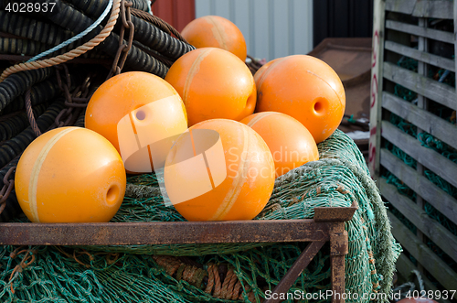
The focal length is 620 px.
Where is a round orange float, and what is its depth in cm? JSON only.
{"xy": [70, 178], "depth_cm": 106.0}
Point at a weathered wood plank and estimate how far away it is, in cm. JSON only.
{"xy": [420, 56], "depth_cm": 197.0}
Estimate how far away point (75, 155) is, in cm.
107.2
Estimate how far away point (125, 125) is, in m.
1.17
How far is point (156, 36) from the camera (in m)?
1.40
